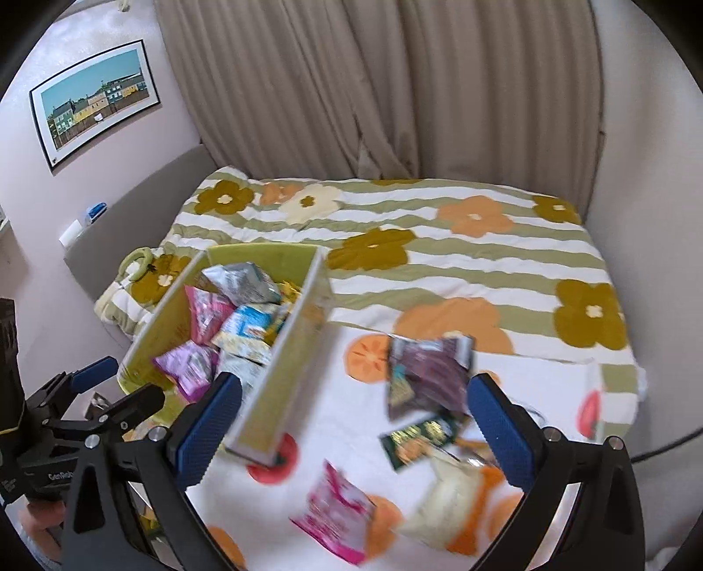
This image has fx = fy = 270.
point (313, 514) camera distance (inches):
9
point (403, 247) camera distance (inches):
32
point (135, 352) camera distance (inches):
12
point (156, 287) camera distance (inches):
32
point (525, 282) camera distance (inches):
25
